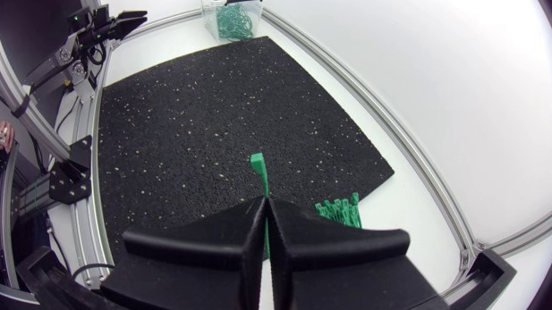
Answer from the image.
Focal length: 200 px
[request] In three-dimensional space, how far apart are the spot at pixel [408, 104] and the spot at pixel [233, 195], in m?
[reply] 0.466 m.
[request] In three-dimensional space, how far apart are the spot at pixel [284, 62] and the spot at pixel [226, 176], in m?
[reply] 0.387 m.
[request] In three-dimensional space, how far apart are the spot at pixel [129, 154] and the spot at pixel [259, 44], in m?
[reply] 0.511 m.
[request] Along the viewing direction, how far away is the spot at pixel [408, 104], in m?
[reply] 0.429 m.
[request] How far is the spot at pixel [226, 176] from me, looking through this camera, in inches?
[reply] 14.1 in.
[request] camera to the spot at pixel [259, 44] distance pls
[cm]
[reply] 59.8 cm.
